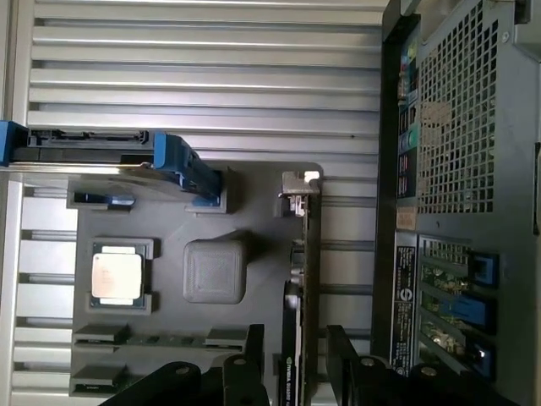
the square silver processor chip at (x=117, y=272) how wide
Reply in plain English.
A grasp on the square silver processor chip at (x=117, y=272) requires a jaw opening of about 4.2 cm.
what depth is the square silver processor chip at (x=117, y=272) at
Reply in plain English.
Relative to the camera, the square silver processor chip at (x=117, y=272) sits at a depth of 27.9 cm.
